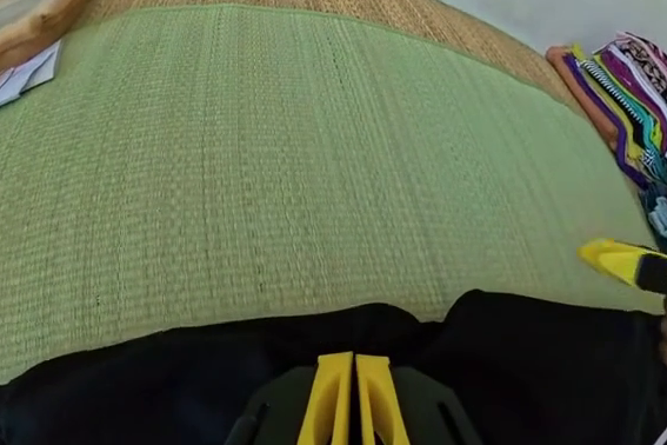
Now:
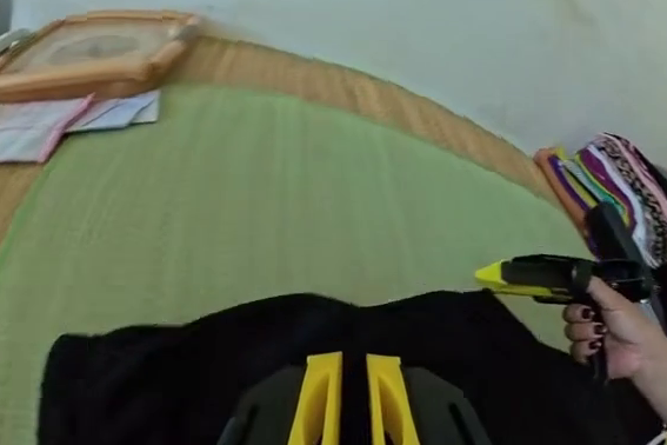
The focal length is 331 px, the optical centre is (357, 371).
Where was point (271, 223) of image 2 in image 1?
[188, 171]
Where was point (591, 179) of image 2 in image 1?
[615, 84]
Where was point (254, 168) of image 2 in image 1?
[170, 103]
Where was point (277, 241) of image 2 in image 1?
[195, 196]
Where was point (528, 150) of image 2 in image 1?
[539, 47]
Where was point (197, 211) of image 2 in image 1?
[94, 180]
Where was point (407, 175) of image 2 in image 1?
[384, 78]
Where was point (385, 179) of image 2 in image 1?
[352, 85]
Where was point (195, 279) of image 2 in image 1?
[93, 275]
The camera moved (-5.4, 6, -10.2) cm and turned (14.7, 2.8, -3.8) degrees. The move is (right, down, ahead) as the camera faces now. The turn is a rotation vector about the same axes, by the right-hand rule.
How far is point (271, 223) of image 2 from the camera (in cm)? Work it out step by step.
In image 1: (188, 171)
Lens distortion: too large to triangulate
Depth ~ 39.5 cm
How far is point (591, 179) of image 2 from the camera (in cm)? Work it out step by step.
In image 1: (615, 84)
Lens distortion: too large to triangulate
Depth ~ 89.4 cm
